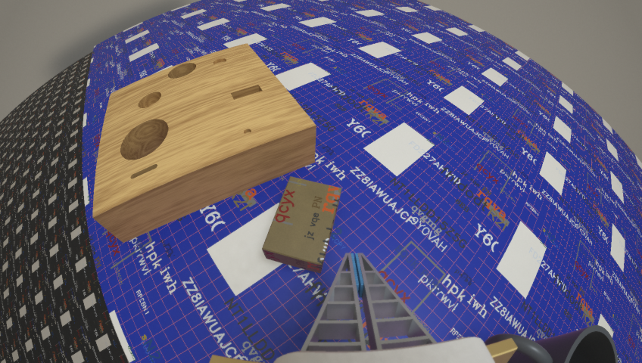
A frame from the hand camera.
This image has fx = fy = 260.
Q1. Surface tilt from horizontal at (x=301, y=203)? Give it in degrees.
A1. 0

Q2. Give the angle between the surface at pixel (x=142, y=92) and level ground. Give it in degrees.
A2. 1

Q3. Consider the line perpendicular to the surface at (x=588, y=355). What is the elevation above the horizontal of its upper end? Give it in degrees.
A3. 0

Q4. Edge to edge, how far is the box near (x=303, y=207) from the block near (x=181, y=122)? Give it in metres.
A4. 0.02

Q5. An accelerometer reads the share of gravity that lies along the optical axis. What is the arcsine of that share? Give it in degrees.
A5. 54

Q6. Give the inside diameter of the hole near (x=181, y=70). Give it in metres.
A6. 0.04

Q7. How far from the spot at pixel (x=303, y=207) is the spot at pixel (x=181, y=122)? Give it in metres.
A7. 0.14

